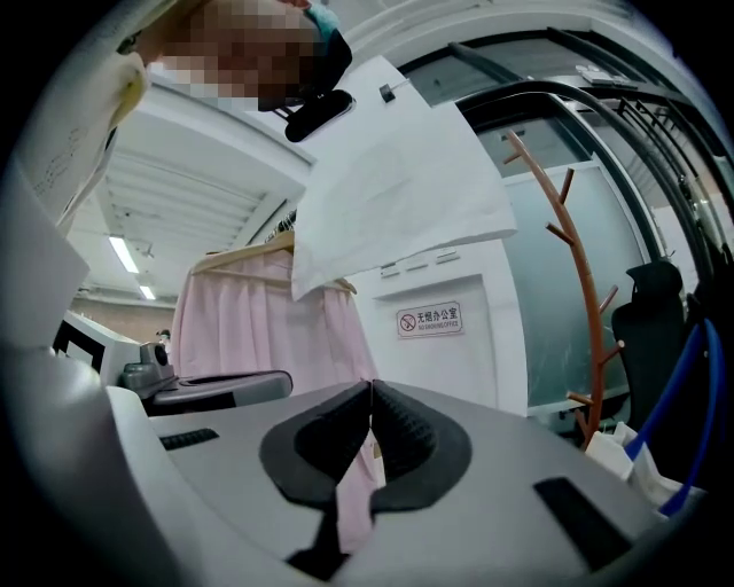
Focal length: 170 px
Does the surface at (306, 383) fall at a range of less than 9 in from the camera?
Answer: No
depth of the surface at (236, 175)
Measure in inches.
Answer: 38.1 in
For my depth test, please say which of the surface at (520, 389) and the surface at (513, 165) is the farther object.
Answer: The surface at (513, 165)
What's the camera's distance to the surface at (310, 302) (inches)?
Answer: 18.4 in
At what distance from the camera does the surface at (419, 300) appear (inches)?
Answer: 25.4 in
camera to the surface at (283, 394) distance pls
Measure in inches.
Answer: 4.7 in
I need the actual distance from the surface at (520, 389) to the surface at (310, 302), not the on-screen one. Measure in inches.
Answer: 26.8 in
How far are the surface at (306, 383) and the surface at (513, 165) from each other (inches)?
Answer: 58.7 in
